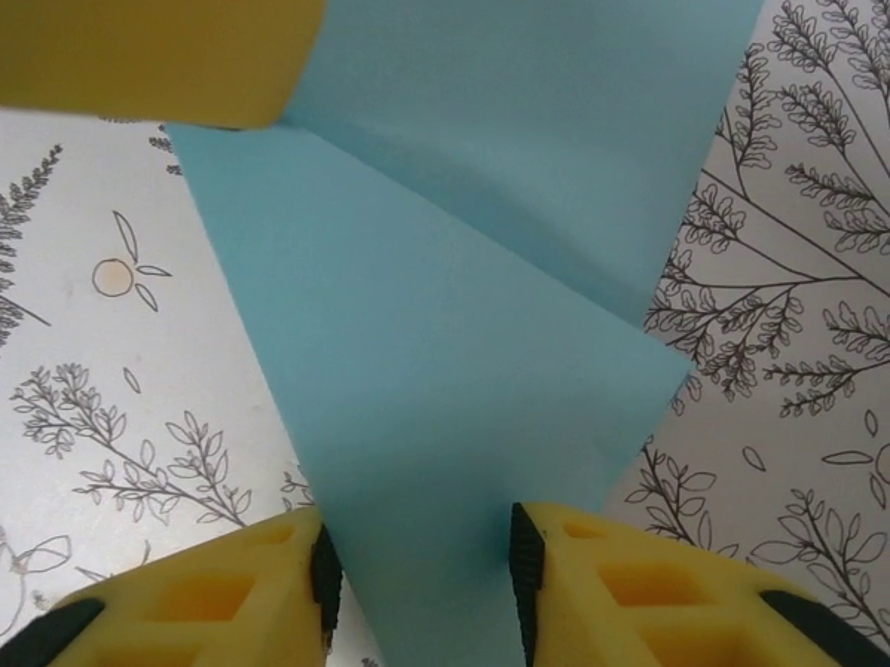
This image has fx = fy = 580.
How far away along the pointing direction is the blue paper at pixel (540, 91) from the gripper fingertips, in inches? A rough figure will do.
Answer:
Around 2 inches to go.
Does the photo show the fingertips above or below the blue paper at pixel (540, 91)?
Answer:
The fingertips appear below the blue paper at pixel (540, 91) in the photo.
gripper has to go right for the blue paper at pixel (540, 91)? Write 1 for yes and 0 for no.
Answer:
1
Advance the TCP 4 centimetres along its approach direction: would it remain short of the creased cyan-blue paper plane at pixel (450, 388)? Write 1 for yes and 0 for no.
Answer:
0
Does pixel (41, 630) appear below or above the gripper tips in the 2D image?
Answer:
Pixel (41, 630) appears below the gripper tips in the 2D image.
